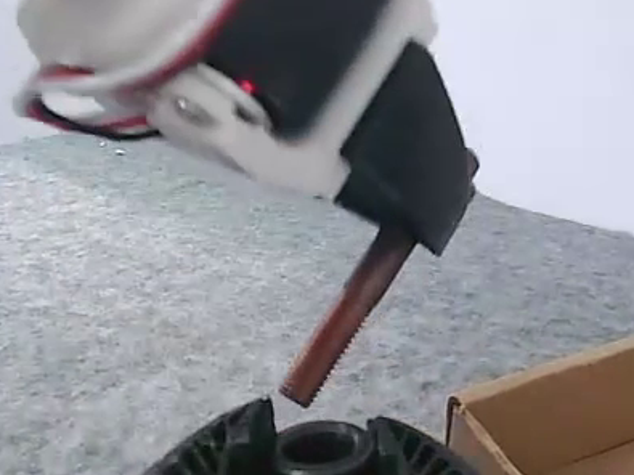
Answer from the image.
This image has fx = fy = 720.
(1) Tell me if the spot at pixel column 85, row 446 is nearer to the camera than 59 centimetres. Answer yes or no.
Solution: Yes
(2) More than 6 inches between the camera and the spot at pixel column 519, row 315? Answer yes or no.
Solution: Yes
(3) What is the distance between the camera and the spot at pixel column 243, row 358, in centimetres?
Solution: 30.8 centimetres
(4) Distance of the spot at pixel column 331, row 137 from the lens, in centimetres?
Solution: 12.2 centimetres
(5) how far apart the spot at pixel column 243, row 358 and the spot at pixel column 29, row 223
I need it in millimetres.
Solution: 211 millimetres
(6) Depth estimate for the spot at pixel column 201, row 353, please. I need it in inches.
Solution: 12.3 inches
